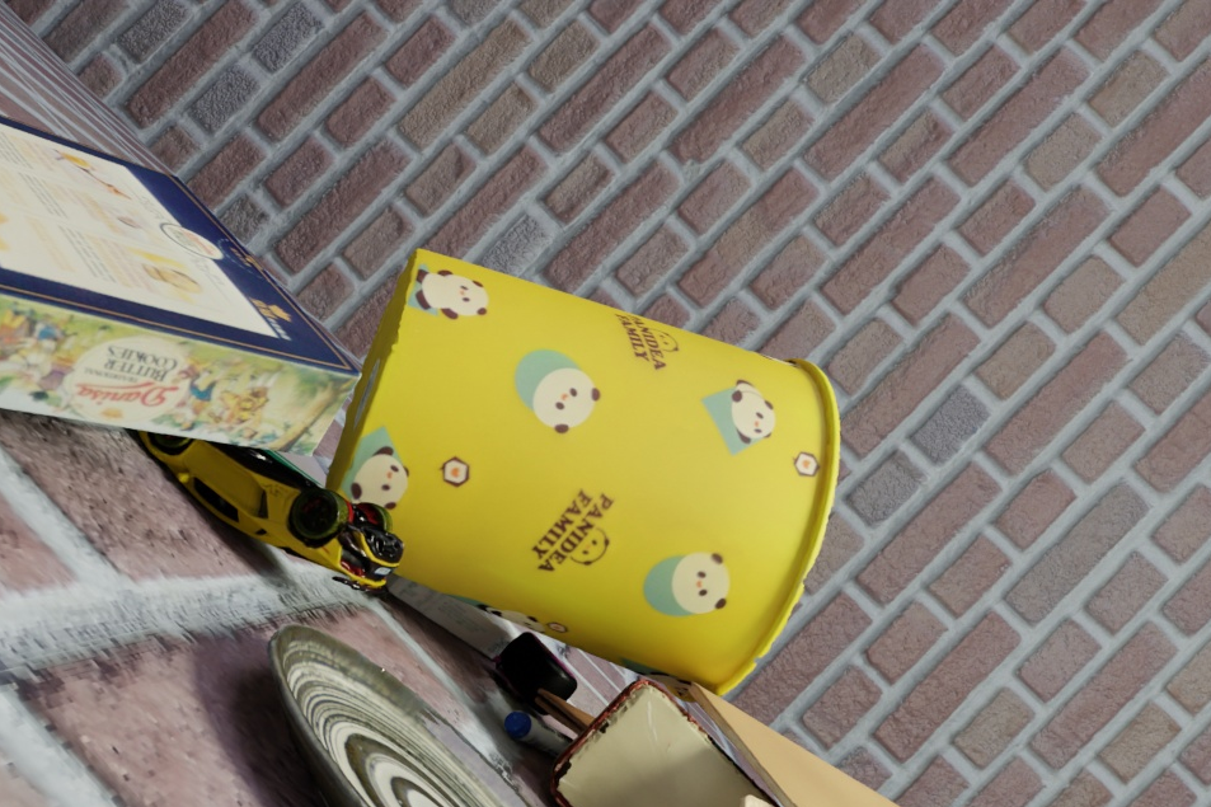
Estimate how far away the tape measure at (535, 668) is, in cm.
81.1
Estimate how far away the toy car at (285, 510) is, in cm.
56.3
